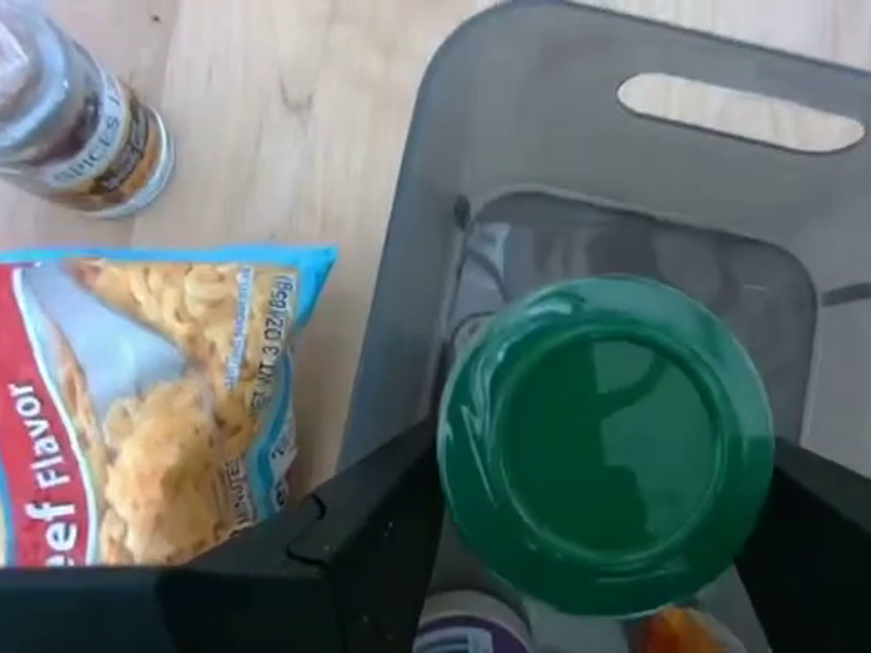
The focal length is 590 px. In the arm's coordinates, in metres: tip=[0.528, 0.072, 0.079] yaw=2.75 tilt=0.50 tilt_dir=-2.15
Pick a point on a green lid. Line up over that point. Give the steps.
Green lid: pixel (606, 445)
Where the gripper would land: (570, 435)
Error right in the image ≈ -0.002 m
Error up in the image ≈ 0.000 m
Image right, in the arm's axes = (cos(yaw), sin(yaw)) = (cos(2.75), sin(2.75)) = (-0.924, 0.382)
Image up, in the arm's axes = (-sin(yaw), cos(yaw)) = (-0.382, -0.924)
Move = error right × image right + error up × image up = -0.002 × (-0.924, 0.382) + 0.000 × (-0.382, -0.924) = (0.002, -0.001) m
Target = tip + move = (0.528, 0.072) + (0.002, -0.001) = (0.530, 0.071) m
Distance to move = √(0.002² + (-0.001)²) = 0.002 m
Lined up before moving (within 0.02 m)? 0.002 < 0.02, so yes
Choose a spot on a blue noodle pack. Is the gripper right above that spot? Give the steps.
Blue noodle pack: pixel (113, 418)
Where the gripper would land: (570, 435)
Error right in the image ≈ -0.096 m
Error up in the image ≈ 0.002 m
Image right, in the arm's axes = (cos(yaw), sin(yaw)) = (cos(2.75), sin(2.75)) = (-0.924, 0.382)
Image up, in the arm's axes = (-sin(yaw), cos(yaw)) = (-0.382, -0.924)
Move = error right × image right + error up × image up = -0.096 × (-0.924, 0.382) + 0.002 × (-0.382, -0.924) = (0.088, -0.039) m
Target = tip + move = (0.528, 0.072) + (0.088, -0.039) = (0.616, 0.033) m
Distance to move = √(0.088² + (-0.039)²) = 0.096 m
Lined up (within 0.02 m)? 0.096 ≥ 0.02, so no
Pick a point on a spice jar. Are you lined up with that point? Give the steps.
Spice jar: pixel (57, 118)
Where the gripper would land: (570, 435)
Error right in the image ≈ -0.116 m
Error up in the image ≈ 0.072 m
Image right, in the arm's axes = (cos(yaw), sin(yaw)) = (cos(2.75), sin(2.75)) = (-0.924, 0.382)
Image up, in the arm's axes = (-sin(yaw), cos(yaw)) = (-0.382, -0.924)
Move = error right × image right + error up × image up = -0.116 × (-0.924, 0.382) + 0.072 × (-0.382, -0.924) = (0.080, -0.111) m
Target = tip + move = (0.528, 0.072) + (0.080, -0.111) = (0.608, -0.039) m
Distance to move = √(0.080² + (-0.111)²) = 0.137 m
Lined up (within 0.02 m)? 0.137 ≥ 0.02, so no
